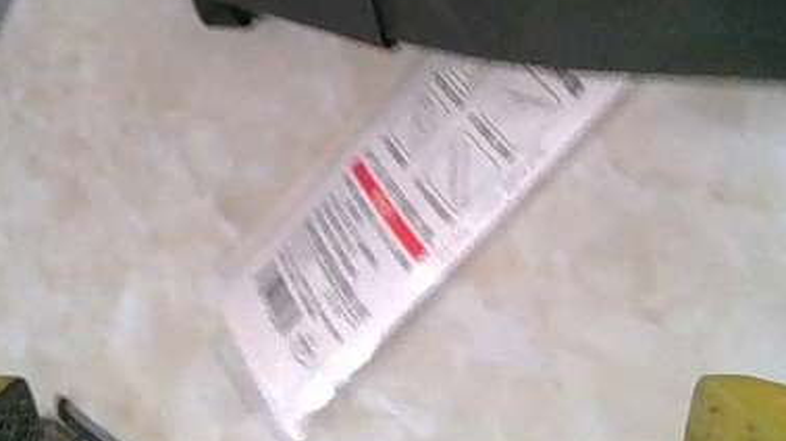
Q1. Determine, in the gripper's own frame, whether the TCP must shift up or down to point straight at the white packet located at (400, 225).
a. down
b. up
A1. a. down

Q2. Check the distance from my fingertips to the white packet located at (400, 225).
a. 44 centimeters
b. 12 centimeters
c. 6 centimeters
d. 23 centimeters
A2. d. 23 centimeters

